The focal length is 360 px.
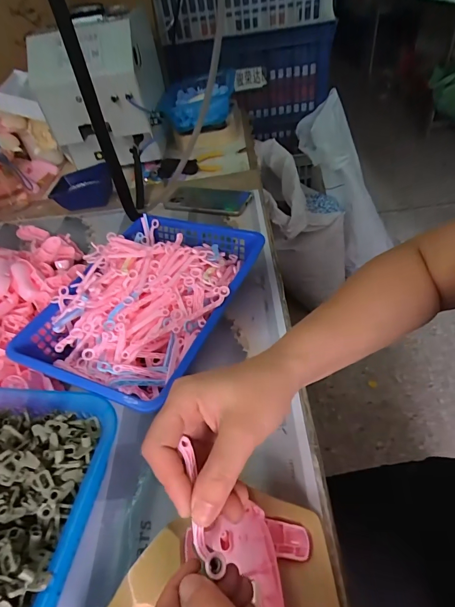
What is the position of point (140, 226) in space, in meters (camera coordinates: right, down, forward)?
(-0.133, -0.119, 0.552)

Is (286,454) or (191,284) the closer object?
(286,454)

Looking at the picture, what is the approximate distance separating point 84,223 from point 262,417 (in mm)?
595

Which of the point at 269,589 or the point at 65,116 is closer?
the point at 269,589

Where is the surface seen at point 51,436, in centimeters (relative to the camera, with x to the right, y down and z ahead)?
(-15.7, 11.8, 31.9)

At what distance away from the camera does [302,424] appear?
357mm

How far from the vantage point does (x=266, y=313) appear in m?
0.474

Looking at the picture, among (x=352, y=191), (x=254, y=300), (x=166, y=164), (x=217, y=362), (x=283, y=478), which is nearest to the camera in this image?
(x=283, y=478)

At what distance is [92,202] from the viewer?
733 mm

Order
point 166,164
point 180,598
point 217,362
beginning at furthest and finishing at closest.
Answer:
point 166,164
point 217,362
point 180,598

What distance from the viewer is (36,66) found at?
63.8 cm

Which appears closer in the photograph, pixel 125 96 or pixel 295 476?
pixel 295 476

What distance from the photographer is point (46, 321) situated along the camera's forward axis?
1.420 ft

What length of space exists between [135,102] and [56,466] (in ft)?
2.150

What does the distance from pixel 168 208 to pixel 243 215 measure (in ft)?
0.495

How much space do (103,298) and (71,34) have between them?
0.299m

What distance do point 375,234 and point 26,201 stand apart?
116.7 centimetres

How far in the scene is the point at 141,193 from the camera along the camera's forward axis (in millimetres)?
757

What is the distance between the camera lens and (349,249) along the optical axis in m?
1.316

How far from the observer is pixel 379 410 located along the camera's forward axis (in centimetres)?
107.5

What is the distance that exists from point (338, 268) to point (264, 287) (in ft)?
2.974

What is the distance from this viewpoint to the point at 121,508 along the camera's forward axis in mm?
329

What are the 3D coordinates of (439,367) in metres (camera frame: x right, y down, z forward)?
(0.672, 0.204, 1.134)
